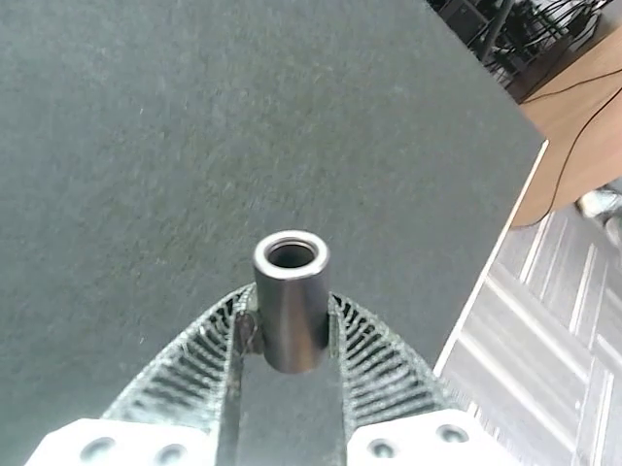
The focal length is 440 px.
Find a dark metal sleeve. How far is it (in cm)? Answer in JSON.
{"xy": [293, 302], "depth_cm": 10.9}
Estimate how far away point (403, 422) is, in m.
0.080
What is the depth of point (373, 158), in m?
0.261
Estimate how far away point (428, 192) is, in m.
0.273
